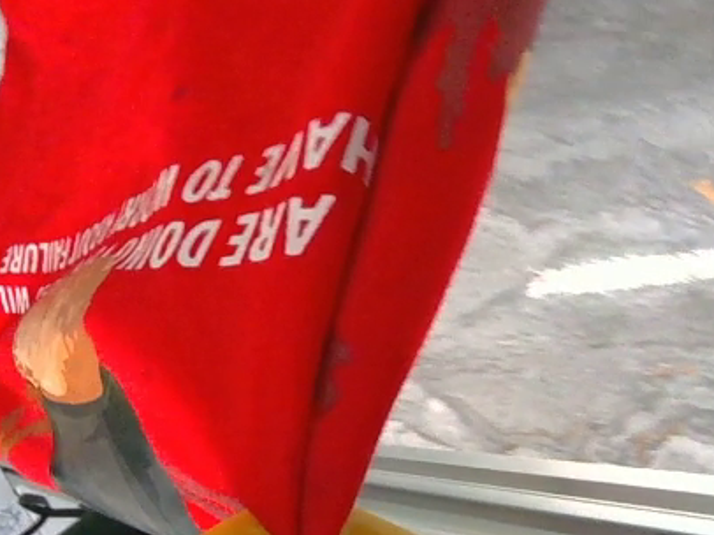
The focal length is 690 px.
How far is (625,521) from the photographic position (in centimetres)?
22.5

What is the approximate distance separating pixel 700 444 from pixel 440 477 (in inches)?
3.99

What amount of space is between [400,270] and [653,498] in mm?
157

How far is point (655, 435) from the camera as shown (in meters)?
0.204

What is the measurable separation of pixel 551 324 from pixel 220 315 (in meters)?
0.128

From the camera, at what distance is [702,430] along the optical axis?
19.5 cm

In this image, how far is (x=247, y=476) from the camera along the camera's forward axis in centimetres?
9.2

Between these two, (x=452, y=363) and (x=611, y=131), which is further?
(x=452, y=363)

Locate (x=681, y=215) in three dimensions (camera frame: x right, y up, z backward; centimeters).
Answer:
(7.8, 1.2, -17.3)

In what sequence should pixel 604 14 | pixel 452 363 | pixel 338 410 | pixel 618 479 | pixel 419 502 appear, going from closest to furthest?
pixel 338 410 → pixel 604 14 → pixel 618 479 → pixel 452 363 → pixel 419 502

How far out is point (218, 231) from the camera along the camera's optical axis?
12.0 centimetres

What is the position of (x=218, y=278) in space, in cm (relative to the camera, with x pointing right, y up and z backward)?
(-2.3, -0.2, -11.4)

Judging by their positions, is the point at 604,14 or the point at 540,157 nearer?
the point at 604,14

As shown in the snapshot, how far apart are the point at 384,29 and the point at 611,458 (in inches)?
6.20

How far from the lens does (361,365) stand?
9.5cm

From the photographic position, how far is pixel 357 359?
95 millimetres

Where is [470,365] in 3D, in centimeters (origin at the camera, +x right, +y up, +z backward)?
(3.8, -3.3, -23.5)

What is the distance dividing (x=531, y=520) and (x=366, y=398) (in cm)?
18.4

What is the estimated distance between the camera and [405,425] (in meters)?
0.269

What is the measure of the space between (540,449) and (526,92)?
0.389ft

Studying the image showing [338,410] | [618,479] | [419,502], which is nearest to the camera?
[338,410]

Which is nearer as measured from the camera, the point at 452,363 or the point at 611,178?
the point at 611,178

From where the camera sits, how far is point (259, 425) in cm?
9.4
